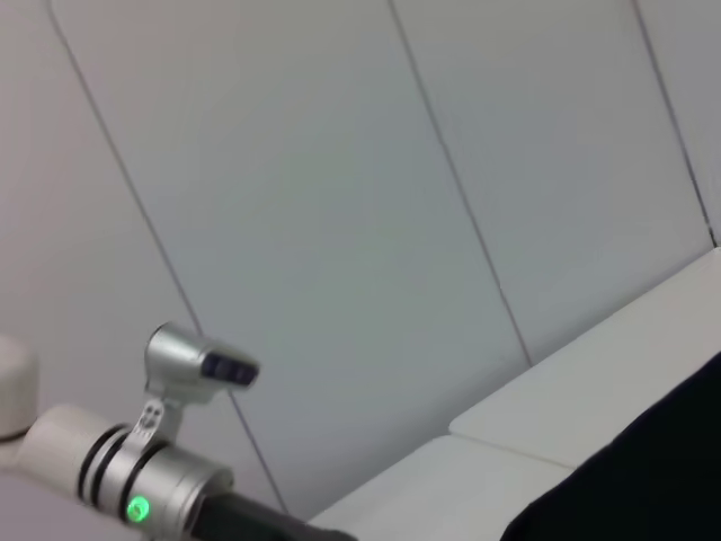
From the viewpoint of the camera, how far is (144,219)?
793 mm

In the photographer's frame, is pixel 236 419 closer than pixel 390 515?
No

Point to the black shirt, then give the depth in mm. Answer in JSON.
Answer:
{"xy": [652, 472], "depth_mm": 584}

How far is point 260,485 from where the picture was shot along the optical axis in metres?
0.84

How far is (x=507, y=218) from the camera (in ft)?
3.14

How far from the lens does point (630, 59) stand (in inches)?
40.26

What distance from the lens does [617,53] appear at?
1.01m

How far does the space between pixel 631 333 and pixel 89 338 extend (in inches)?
26.54

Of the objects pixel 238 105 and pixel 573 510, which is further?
pixel 238 105

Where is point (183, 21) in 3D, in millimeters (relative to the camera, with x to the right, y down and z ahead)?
(-214, -291, 800)

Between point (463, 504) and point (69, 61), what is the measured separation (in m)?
0.63

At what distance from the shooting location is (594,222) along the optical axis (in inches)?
39.72

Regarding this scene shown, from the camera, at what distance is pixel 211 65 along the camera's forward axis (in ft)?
2.67

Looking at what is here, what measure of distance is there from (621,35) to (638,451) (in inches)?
25.89

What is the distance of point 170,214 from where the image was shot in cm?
80.2

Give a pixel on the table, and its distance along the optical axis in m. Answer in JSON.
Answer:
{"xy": [586, 395], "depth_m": 0.792}

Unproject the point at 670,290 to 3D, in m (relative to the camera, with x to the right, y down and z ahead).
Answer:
(0.438, 0.026, 0.994)

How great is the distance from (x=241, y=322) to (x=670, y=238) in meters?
0.67

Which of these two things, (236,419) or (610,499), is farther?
(236,419)
